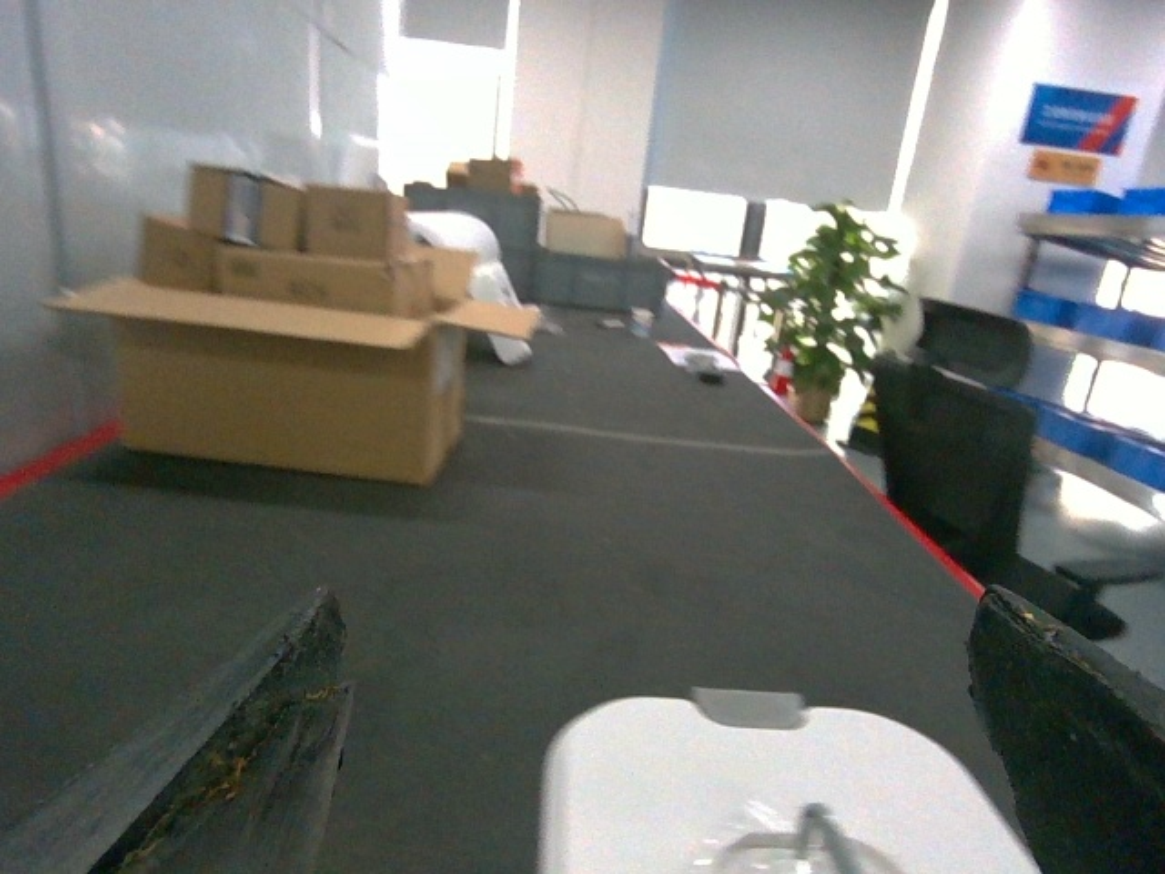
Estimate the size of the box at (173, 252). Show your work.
Real size: about 11.0 cm
Opposite edges: (139, 249), (213, 256)
Apparent size = sqrt((213 - 139)^2 + (256 - 249)^2) = 74 px
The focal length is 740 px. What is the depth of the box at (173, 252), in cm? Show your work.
Distance = focal length * real size / apparent size = 740 * 11.0 / 74 = 110.0 cm
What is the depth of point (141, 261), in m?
1.04
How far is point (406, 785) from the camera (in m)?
0.56
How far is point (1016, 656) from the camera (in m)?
0.09
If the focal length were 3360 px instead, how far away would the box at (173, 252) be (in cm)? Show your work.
Distance = focal length * real size / apparent size = 3360 * 11.0 / 74 = 499.5 cm
